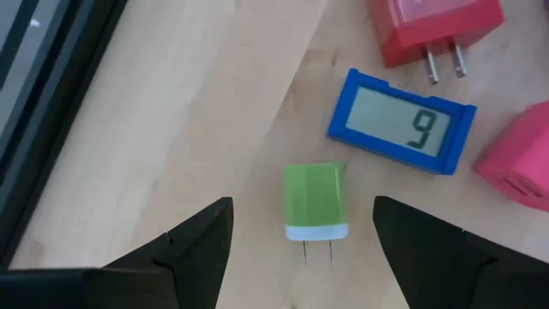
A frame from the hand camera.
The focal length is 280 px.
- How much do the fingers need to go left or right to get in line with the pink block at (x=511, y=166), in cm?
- Right by 9 cm.
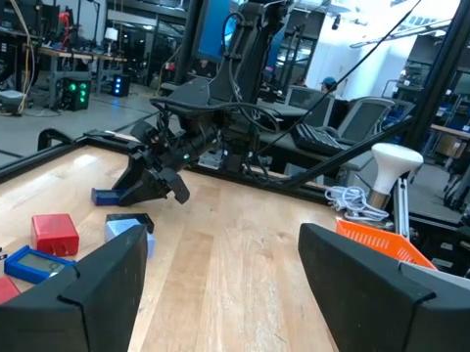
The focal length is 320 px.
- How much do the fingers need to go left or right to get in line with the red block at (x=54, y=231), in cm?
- Left by 17 cm.
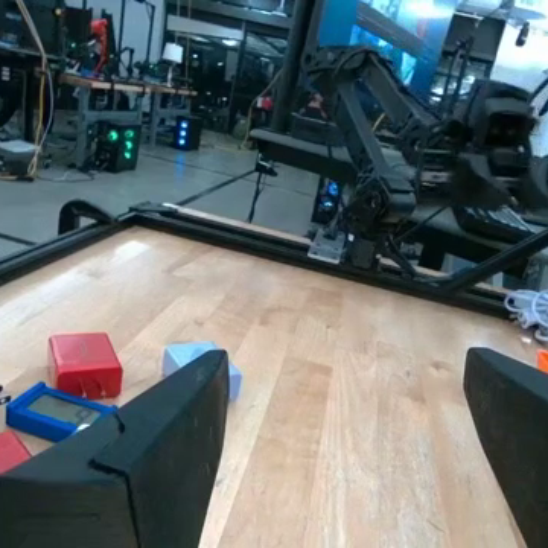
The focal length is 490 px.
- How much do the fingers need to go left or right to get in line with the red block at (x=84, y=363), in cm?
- Left by 17 cm.
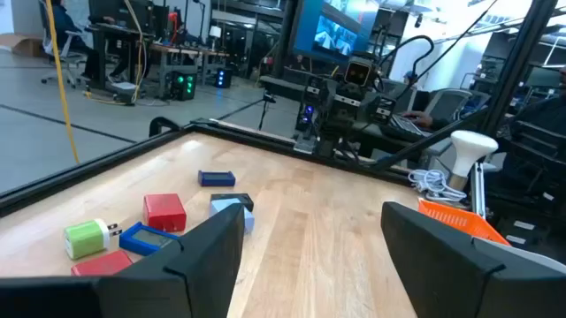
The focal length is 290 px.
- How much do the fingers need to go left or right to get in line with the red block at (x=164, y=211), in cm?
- Left by 17 cm.
